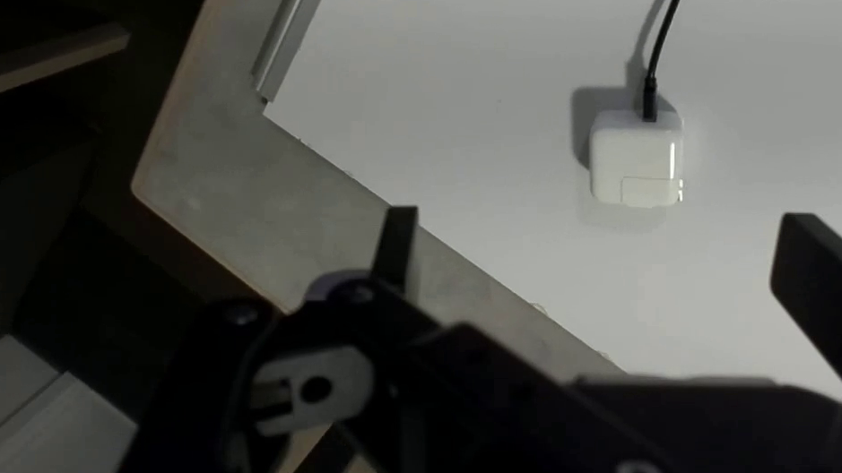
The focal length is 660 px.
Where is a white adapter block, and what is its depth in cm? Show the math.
Position in the image: (637, 146)
Edges: (635, 112), (635, 206)
Apparent size = 206 − 112 = 94 px
Real size ≈ 4.8 cm
Depth = focal length × real size / apparent size = 660 × 4.8 / 94 = 33.7 cm
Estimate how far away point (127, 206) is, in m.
1.53
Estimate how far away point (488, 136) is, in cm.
38.6
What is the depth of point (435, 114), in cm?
39.1
